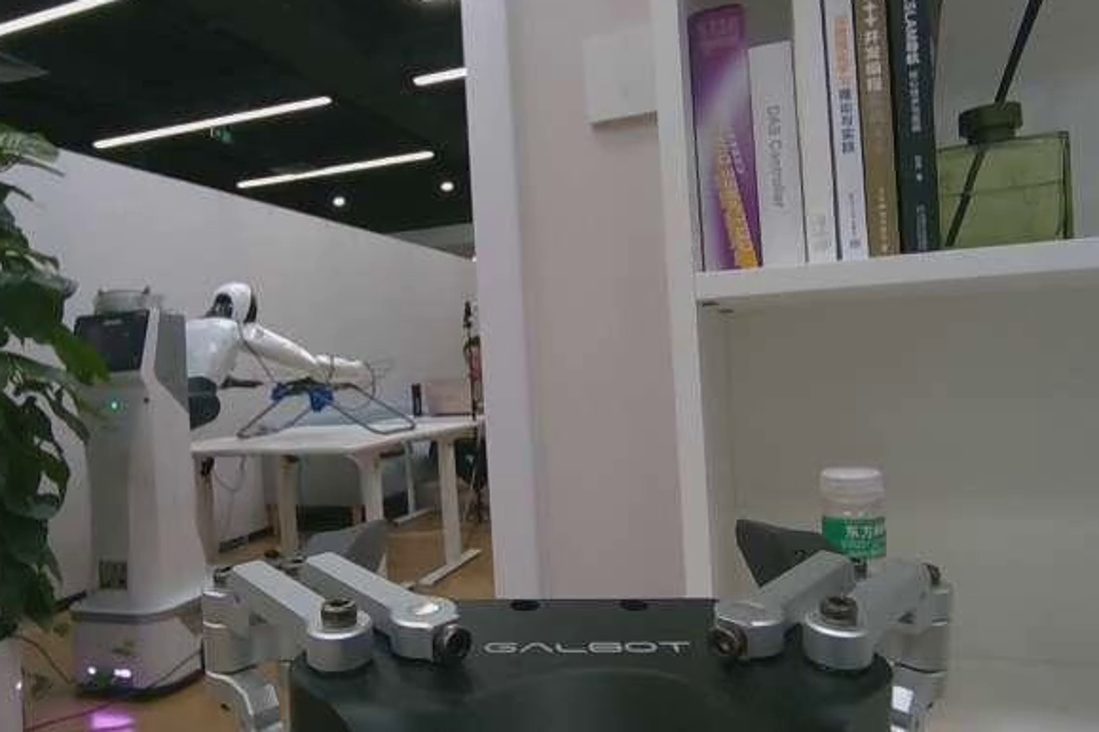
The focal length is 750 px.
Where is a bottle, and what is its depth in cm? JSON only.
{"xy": [853, 490], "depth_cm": 49.4}
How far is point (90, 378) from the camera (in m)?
2.166
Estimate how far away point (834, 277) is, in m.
0.478
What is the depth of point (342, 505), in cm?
447.4
